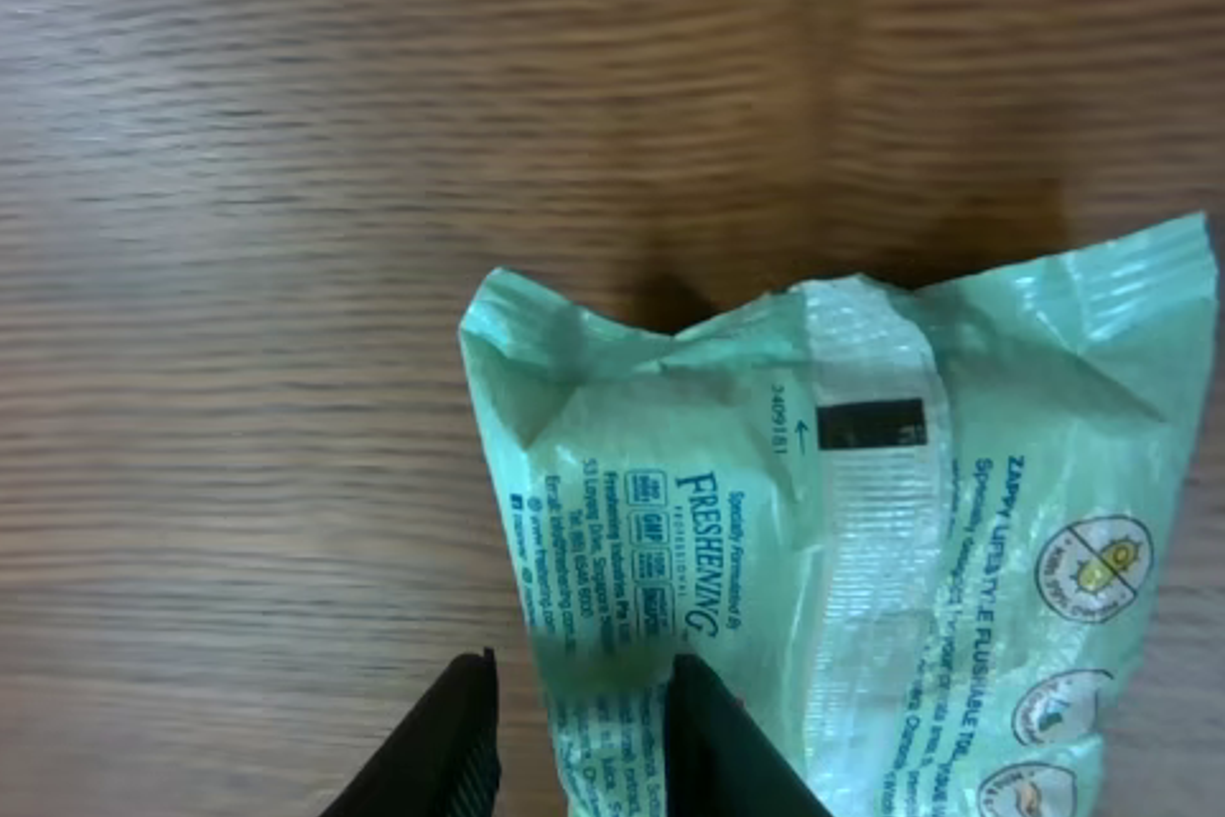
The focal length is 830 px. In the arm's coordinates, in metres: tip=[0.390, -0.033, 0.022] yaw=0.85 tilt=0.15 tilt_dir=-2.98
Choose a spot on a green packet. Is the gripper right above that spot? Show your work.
Green packet: at (839, 484)
Spot straight below the gripper: (578, 692)
Gap right in the picture ≈ 0.027 m
Gap up in the picture ≈ 0.027 m
Picture right, in the arm's axes = (cos(yaw), sin(yaw)) = (cos(0.85), sin(0.85)) = (0.660, 0.751)
Picture up, in the arm's axes = (-sin(yaw), cos(yaw)) = (-0.751, 0.660)
Move = gap right × picture right + gap up × picture up = 0.027 × (0.660, 0.751) + 0.027 × (-0.751, 0.660) = (-0.002, 0.038) m
Target = tip + move = (0.390, -0.033) + (-0.002, 0.038) = (0.388, 0.005) m
Length of the move = √((-0.002)² + 0.038²) = 0.038 m
Lined up (within 0.02 m)? 0.038 ≥ 0.02, so no
